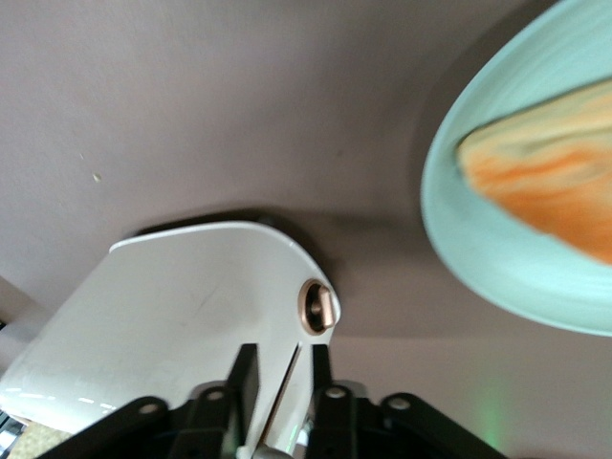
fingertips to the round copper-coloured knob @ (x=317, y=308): 0.10 m
